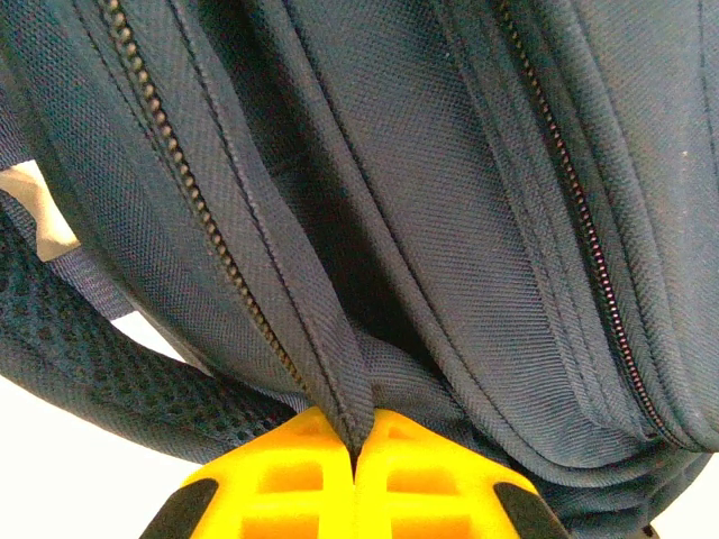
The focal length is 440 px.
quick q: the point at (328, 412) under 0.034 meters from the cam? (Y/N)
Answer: N.
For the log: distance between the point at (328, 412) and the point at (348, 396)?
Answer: 0.005 meters.
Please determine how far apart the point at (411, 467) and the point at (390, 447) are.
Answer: 0.005 meters.
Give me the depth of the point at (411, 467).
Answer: 0.071 meters.
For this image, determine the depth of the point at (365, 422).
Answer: 0.080 meters.
